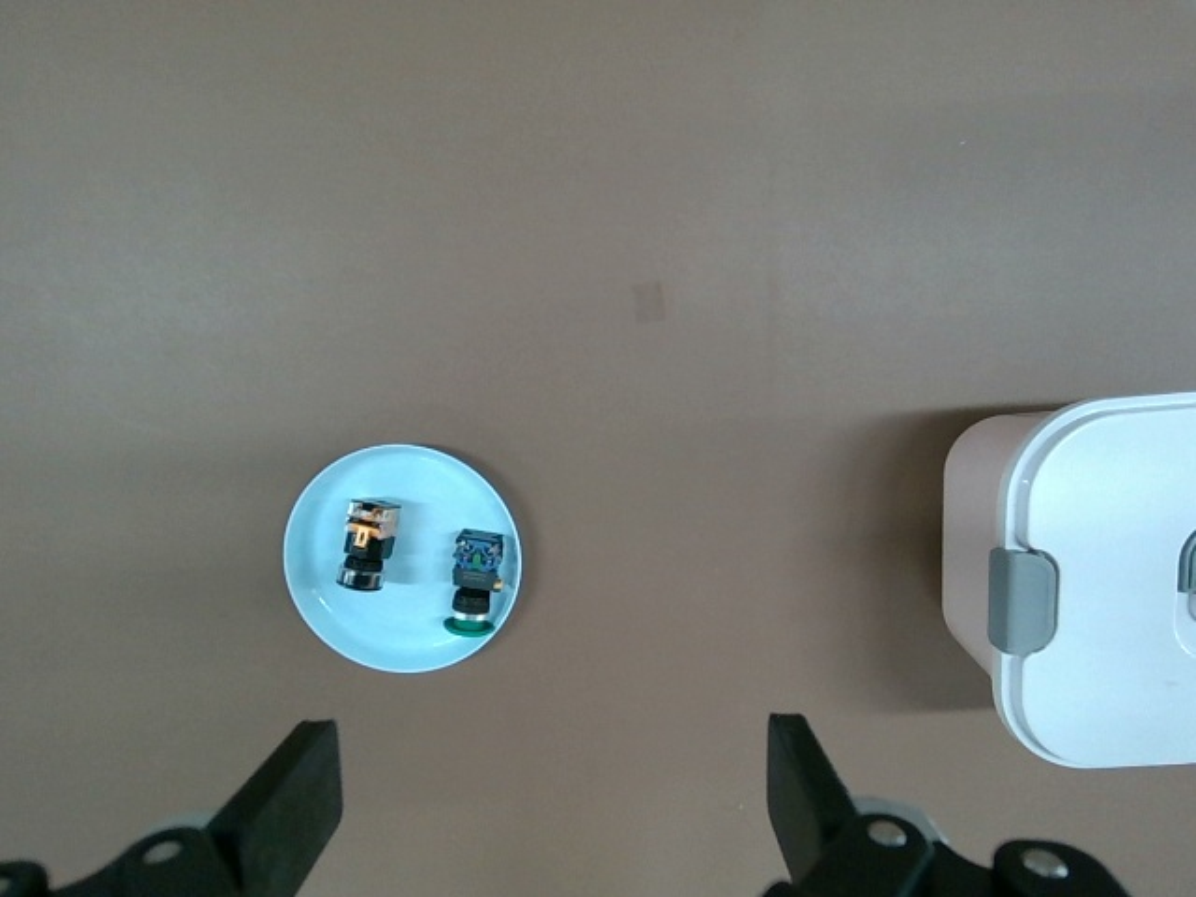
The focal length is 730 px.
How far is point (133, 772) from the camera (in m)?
0.605
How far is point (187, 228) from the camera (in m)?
0.539
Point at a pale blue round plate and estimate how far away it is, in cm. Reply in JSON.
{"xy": [387, 630], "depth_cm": 58.9}
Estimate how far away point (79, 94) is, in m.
0.523
